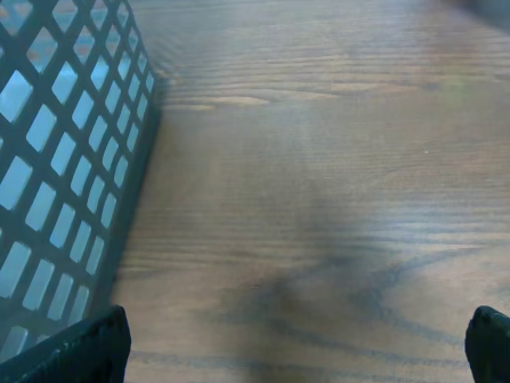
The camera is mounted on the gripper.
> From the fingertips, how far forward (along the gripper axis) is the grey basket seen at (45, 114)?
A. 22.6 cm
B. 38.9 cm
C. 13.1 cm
C
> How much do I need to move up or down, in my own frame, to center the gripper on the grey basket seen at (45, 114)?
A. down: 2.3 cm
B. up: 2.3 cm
B
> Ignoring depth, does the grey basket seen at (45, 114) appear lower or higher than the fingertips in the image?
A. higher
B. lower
A
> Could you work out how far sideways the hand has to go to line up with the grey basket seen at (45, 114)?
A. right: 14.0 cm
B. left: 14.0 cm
B
